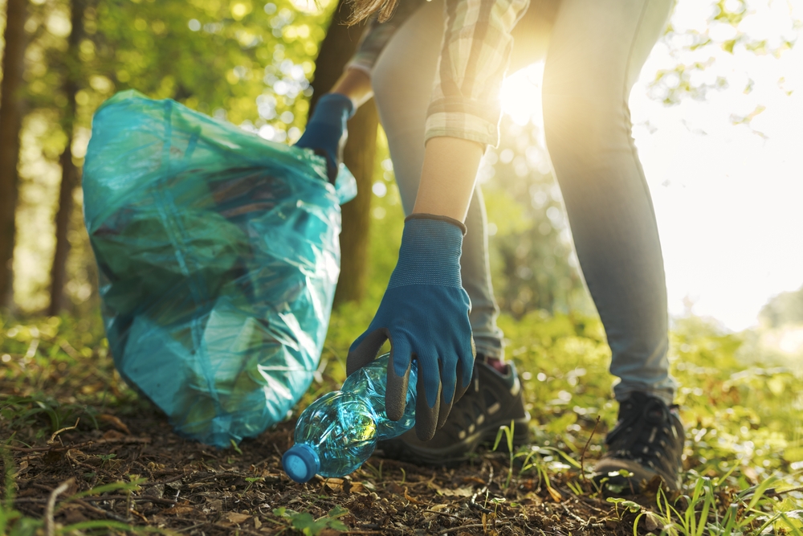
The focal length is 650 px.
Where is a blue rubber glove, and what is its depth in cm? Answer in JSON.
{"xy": [423, 325], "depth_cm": 62.3}
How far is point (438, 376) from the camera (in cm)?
61.6
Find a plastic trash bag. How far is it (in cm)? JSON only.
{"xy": [211, 262], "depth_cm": 81.7}
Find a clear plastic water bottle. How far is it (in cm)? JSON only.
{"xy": [348, 424], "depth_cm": 64.6}
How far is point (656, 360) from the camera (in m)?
0.805
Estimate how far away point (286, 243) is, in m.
0.853
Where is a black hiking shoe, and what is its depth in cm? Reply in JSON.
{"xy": [470, 421], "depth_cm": 83.3}
